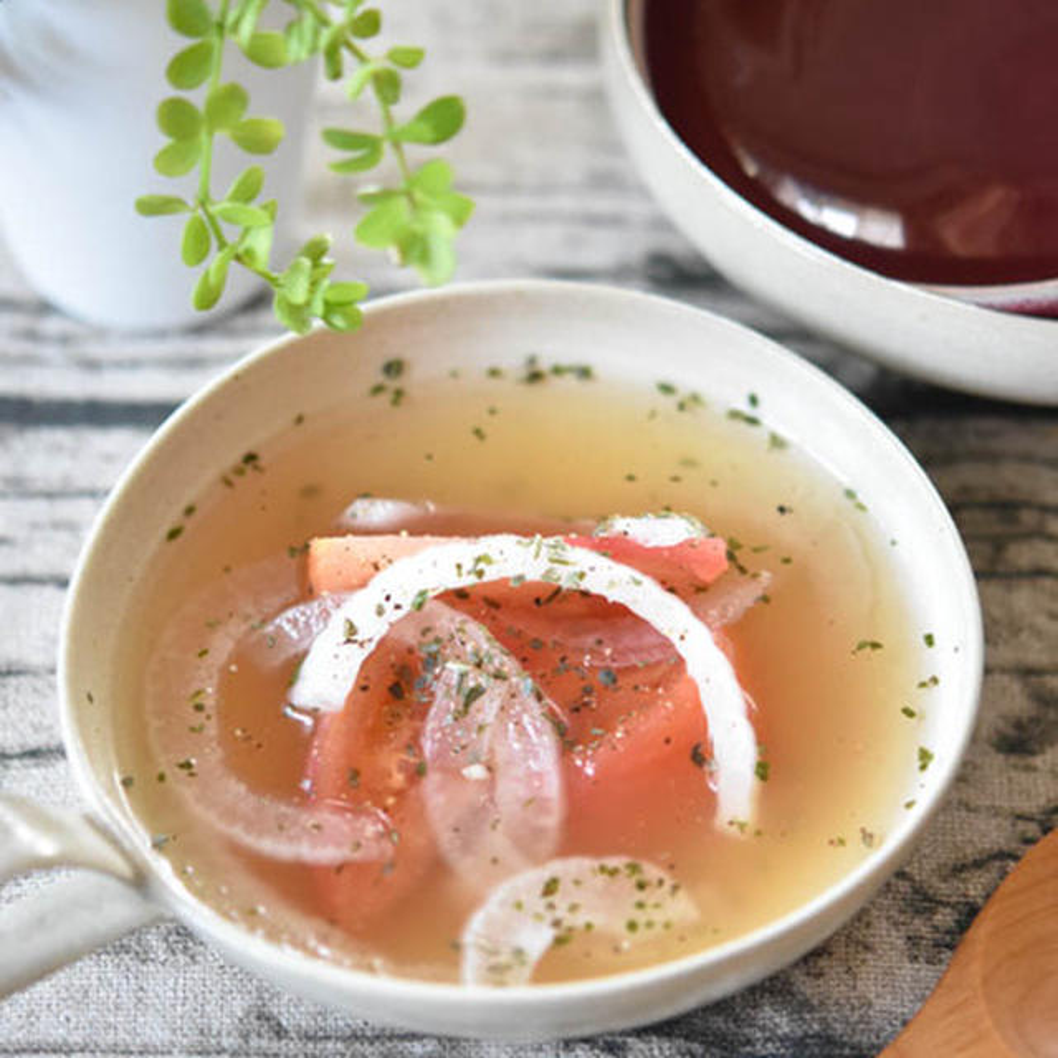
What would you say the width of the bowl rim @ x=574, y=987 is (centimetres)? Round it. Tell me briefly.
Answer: Looks like 12 cm.
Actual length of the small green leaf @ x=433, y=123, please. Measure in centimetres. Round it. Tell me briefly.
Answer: Roughly 1 cm at its longest.
